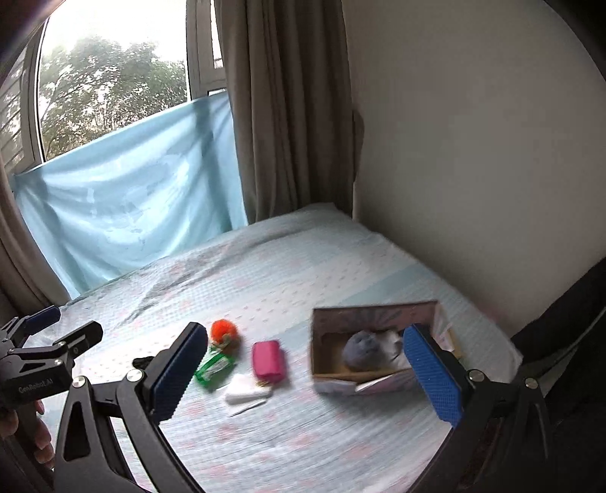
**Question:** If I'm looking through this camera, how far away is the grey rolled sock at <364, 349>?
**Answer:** 44.4 centimetres

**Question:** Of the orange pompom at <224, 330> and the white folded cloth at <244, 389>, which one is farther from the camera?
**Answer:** the orange pompom

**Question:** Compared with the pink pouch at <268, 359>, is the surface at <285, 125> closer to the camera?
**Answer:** no

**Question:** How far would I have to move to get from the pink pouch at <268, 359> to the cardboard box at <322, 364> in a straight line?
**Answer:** 11.9 centimetres

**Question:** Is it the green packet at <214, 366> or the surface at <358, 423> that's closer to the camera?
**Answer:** the surface at <358, 423>

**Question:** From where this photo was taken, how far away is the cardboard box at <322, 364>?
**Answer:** 47.9 centimetres

